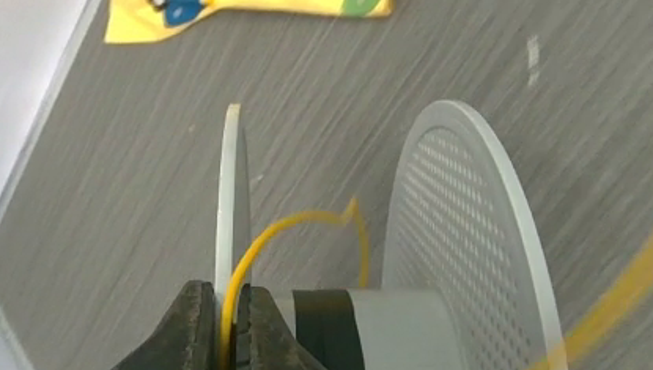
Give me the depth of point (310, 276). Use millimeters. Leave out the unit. 409
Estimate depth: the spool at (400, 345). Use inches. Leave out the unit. 7.7
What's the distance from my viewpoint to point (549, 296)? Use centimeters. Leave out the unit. 14.4
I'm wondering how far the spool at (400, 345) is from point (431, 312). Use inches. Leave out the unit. 0.6
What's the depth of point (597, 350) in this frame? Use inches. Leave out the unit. 12.7
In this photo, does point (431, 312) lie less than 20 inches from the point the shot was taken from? Yes
